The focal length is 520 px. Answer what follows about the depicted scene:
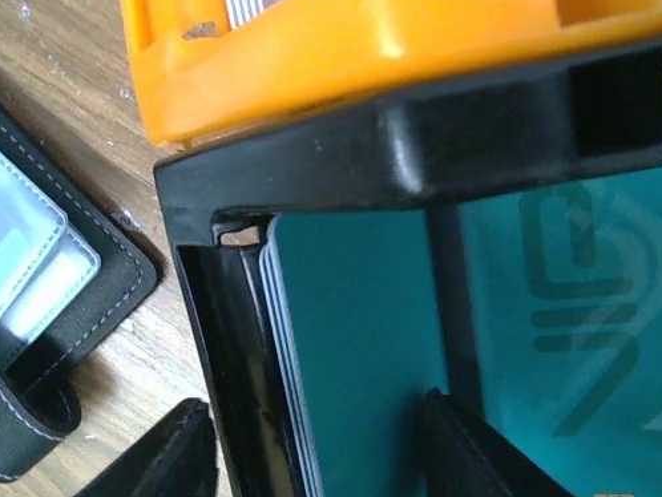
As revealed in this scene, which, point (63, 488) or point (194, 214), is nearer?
point (194, 214)

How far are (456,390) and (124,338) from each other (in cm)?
8.2

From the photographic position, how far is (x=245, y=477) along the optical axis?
86 millimetres

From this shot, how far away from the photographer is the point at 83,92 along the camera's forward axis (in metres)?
0.121

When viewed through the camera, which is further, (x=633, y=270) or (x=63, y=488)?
(x=63, y=488)

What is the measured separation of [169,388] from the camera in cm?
13.3

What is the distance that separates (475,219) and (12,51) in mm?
114

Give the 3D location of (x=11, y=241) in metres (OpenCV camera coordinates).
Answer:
(-0.071, -0.002, 0.112)

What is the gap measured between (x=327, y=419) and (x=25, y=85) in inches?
4.20

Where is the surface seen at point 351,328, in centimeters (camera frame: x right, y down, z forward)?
(0.3, 1.3, 8.2)

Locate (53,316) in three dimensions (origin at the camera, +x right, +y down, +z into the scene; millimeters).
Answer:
(-66, 16, 122)

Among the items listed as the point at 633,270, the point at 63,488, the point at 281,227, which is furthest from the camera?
the point at 63,488

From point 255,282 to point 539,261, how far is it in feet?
0.227

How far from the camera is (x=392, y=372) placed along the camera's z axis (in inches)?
3.52

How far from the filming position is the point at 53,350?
0.127 metres

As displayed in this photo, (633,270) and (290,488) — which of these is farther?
(633,270)

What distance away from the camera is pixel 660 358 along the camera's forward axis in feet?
0.371

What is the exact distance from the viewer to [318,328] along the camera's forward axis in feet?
0.248

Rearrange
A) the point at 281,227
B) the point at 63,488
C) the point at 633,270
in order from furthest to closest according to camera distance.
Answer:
1. the point at 63,488
2. the point at 633,270
3. the point at 281,227

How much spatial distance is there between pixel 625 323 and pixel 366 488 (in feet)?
0.225

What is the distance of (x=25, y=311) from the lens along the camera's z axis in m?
0.121

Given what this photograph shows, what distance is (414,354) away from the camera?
96 mm
